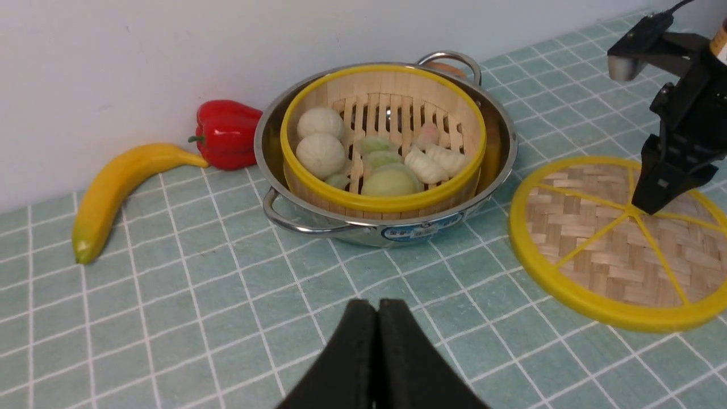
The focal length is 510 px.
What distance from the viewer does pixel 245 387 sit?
1.388 feet

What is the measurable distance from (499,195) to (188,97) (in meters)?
0.370

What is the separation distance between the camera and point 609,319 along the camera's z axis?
0.457 meters

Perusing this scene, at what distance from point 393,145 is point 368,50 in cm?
16.7

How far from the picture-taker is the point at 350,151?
1.866 ft

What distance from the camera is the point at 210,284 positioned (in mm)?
495

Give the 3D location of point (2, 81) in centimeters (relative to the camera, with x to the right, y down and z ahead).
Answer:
(-34.2, -12.2, 48.3)

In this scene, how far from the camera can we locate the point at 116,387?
42.4 centimetres

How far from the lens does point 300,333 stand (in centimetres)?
45.7

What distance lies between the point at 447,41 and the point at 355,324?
677mm

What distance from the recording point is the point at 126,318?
1.541 ft

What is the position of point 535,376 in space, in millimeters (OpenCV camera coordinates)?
(142, 138, 430)

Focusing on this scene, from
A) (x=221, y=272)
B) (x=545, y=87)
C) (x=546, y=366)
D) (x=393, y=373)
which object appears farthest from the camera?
(x=545, y=87)

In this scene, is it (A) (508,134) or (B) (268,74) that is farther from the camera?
(B) (268,74)

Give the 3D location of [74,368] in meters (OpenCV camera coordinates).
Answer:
(-0.247, 0.133, 0.436)

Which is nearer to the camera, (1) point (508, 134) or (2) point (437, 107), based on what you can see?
(1) point (508, 134)

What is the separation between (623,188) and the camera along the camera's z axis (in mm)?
545

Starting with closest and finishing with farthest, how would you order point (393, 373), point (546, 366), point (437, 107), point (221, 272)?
point (393, 373) < point (546, 366) < point (221, 272) < point (437, 107)

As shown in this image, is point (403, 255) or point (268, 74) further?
point (268, 74)

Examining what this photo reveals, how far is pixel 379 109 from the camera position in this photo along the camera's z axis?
61.3 cm

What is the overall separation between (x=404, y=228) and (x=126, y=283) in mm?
273

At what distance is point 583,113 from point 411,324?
670mm

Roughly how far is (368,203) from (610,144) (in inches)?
14.10
